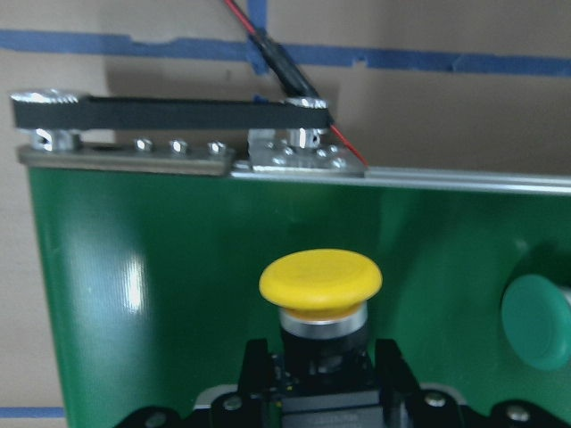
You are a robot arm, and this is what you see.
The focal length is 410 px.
**For this photo, is point (x=456, y=88) or point (x=195, y=236) closer to the camera?
Options: point (x=195, y=236) | point (x=456, y=88)**
point (x=195, y=236)

**Which is the more faraway one, point (x=11, y=340) or point (x=322, y=300)?
Options: point (x=322, y=300) | point (x=11, y=340)**
point (x=11, y=340)

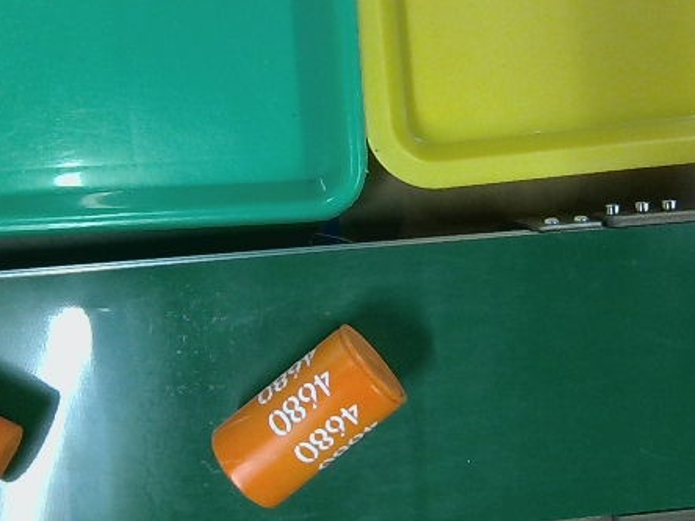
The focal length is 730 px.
**For this photo, is point (x=47, y=244) or point (x=146, y=329) closer to the camera?
Options: point (x=146, y=329) | point (x=47, y=244)**
point (x=146, y=329)

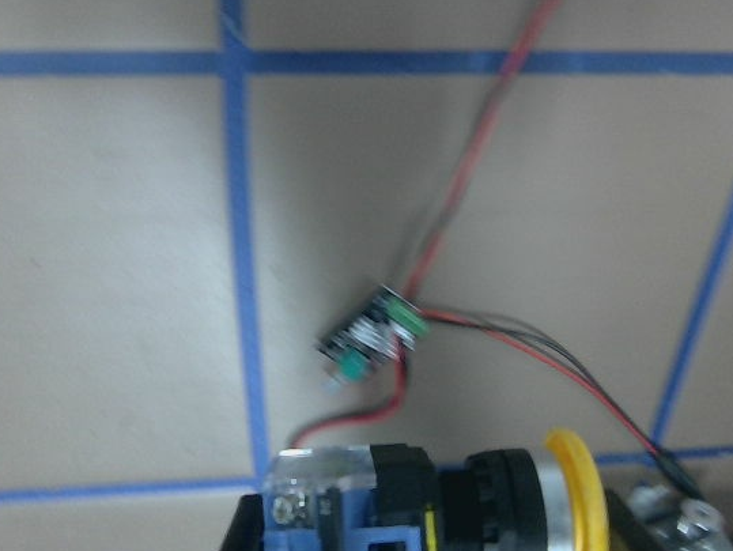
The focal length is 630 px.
**For this photo, is point (x=291, y=70) or point (x=74, y=340) closer to the camera?
Options: point (x=291, y=70) | point (x=74, y=340)**
point (x=291, y=70)

